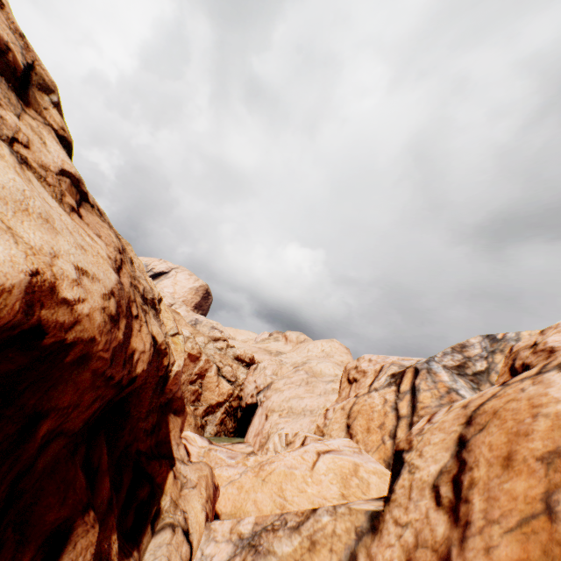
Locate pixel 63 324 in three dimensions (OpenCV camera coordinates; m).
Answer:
(-3.60, 0.73, 4.65)

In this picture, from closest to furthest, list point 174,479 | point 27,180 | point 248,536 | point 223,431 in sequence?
point 27,180, point 248,536, point 174,479, point 223,431

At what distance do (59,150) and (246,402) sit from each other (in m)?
29.9

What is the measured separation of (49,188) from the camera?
249 inches

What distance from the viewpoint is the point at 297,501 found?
13469 mm

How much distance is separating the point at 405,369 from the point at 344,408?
559 cm

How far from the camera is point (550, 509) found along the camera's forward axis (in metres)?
4.25

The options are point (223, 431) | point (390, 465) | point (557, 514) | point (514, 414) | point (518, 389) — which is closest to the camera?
point (557, 514)

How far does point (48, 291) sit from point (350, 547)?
32.6 ft

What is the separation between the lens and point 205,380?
31547 millimetres

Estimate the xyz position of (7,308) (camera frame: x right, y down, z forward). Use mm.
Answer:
(-3607, 365, 3705)

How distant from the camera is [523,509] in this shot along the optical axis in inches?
184

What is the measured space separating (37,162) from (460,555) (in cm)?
1185

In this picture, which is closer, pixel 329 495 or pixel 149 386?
pixel 149 386

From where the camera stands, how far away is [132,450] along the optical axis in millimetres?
10172

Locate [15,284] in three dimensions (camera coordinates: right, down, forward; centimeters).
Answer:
(-363, 5, 384)

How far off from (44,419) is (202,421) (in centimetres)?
2929

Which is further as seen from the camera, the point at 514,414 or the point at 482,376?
the point at 482,376

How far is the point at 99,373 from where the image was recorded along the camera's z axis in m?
5.92

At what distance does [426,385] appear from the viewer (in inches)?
611

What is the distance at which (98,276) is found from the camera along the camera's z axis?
6238 millimetres

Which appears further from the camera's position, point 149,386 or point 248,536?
point 149,386

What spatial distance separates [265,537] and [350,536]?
279cm
